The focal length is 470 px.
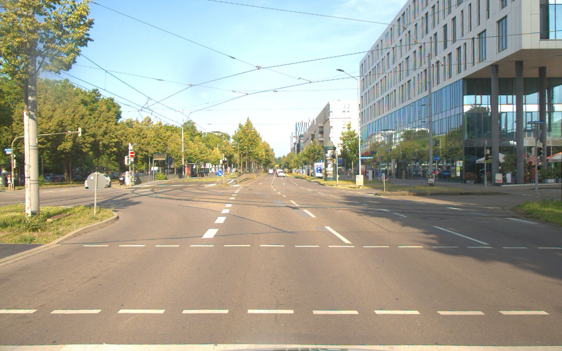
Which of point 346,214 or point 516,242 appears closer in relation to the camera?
point 516,242

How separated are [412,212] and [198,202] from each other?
33.2ft

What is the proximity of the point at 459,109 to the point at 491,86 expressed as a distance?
704 cm

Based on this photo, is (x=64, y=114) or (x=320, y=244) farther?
(x=64, y=114)

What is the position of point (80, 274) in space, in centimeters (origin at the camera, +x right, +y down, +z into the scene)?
(-300, 142, 690)

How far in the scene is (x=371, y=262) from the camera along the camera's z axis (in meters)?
7.88

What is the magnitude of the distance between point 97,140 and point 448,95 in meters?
52.0

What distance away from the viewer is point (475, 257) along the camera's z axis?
330 inches

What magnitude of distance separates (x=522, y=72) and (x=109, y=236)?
47763 millimetres

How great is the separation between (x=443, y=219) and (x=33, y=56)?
11738mm

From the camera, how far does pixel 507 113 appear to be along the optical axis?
166 feet

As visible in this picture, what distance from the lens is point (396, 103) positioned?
255ft

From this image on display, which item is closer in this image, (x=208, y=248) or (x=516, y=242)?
(x=208, y=248)

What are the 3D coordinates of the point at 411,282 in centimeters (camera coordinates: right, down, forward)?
(175, 146, 657)

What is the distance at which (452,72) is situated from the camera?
5292 centimetres

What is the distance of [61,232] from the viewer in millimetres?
10670

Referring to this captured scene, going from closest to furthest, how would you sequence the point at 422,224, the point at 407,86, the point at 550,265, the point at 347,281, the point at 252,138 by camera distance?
the point at 347,281, the point at 550,265, the point at 422,224, the point at 407,86, the point at 252,138

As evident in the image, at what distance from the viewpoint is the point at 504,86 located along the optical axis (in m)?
50.5

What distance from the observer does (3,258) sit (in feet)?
26.1

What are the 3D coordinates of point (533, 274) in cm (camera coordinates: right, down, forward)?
(372, 146, 709)

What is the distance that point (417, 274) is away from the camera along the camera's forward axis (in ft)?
23.3

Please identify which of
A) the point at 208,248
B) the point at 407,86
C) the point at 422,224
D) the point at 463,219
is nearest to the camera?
the point at 208,248

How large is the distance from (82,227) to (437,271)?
27.6 feet
